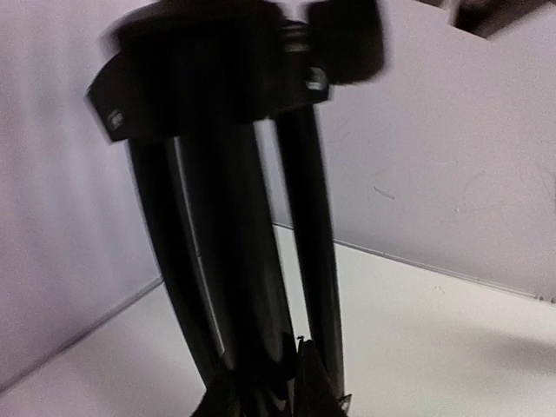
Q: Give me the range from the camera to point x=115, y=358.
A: 31.2 cm, roughly.
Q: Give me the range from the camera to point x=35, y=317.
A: 29.0 cm, roughly.
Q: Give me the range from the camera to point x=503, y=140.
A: 37.1 cm, roughly.
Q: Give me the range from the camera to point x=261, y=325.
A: 6.9 cm, roughly.
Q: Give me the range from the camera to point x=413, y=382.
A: 28.3 cm, roughly.
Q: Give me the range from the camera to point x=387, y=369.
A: 30.6 cm, roughly.
